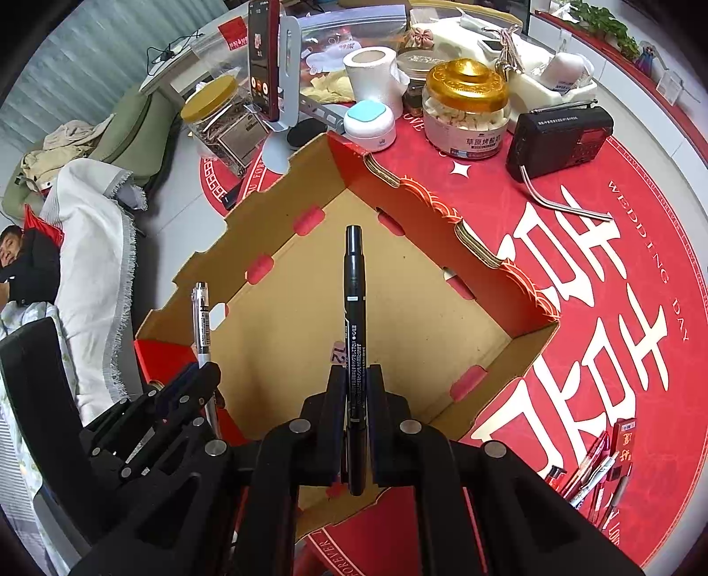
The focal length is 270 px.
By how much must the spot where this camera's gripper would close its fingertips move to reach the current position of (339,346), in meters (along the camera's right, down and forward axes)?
(-0.018, 0.005, 0.126)

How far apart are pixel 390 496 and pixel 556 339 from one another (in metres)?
0.22

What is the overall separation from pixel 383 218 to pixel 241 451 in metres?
0.25

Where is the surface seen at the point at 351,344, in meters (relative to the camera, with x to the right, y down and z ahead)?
(-0.002, 0.018, 0.117)

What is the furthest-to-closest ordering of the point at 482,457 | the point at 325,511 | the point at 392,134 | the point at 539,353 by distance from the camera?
1. the point at 392,134
2. the point at 325,511
3. the point at 539,353
4. the point at 482,457

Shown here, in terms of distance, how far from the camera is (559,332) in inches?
8.34

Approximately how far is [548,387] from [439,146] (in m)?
0.28

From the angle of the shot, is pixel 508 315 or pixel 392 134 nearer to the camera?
pixel 508 315

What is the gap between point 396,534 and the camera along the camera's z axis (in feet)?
0.66

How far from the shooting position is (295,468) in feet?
0.21

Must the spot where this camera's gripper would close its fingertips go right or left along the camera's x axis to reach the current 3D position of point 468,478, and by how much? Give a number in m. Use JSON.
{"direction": "right", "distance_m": 0.031}

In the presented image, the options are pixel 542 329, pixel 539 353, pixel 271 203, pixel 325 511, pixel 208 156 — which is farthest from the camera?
pixel 208 156

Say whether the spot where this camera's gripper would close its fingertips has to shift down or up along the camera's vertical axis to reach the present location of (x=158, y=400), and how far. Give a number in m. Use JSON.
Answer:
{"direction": "down", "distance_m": 0.026}

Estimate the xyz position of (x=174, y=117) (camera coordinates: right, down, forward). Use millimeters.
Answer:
(-1204, -1219, 1182)

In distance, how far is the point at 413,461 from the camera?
0.223ft

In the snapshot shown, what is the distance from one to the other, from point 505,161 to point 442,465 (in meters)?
0.34

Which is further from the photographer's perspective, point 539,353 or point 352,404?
point 539,353

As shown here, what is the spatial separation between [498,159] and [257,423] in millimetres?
411

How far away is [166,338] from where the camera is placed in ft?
0.83

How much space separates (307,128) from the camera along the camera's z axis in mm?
328

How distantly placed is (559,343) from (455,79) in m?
0.28

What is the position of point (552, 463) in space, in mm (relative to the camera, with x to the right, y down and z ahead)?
(192, 158, 182)

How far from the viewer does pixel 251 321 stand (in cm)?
28.5

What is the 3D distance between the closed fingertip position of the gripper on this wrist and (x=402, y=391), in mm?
119

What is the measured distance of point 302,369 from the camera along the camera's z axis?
25.8 cm

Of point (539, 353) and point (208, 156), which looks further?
point (208, 156)

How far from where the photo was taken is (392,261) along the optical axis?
263 mm
